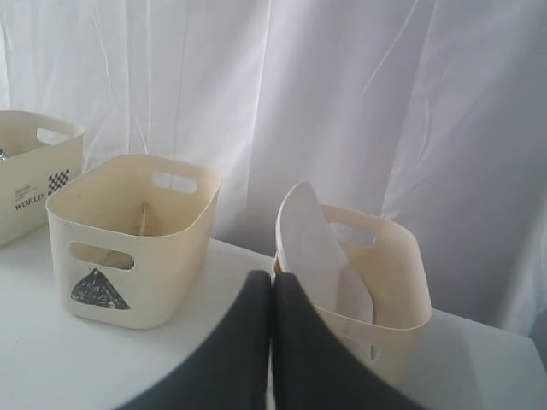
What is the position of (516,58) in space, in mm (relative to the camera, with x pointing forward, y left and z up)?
(585, -336, 177)

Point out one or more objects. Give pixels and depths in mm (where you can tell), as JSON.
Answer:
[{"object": "triangle bin", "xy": [172, 248], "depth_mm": 505}, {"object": "square bin", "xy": [402, 291], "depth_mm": 579}, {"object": "plate", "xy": [309, 243]}]

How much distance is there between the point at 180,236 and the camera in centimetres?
50.8

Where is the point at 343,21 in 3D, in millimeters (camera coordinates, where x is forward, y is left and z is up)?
(628, -106, 245)

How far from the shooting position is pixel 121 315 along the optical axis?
21.48 inches

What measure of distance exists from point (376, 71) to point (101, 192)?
1.524 ft

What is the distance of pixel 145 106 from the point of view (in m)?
0.833

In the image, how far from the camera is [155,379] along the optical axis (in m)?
0.496

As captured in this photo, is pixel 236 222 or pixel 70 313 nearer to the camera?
pixel 70 313

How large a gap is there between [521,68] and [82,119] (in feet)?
2.647

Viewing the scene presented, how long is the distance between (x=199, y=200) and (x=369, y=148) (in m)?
0.308

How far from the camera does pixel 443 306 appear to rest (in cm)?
76.0

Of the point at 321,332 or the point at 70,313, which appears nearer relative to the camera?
the point at 321,332

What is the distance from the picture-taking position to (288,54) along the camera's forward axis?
67.5cm

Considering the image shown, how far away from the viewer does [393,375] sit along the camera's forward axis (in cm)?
43.2

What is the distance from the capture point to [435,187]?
684mm

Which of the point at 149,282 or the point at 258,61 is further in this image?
the point at 258,61

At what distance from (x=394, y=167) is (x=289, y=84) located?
0.220m
